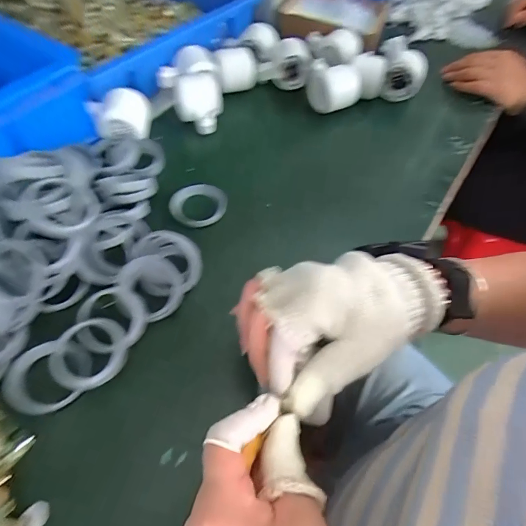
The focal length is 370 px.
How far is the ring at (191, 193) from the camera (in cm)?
44.3
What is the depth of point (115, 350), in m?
0.32
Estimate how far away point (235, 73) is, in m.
0.55
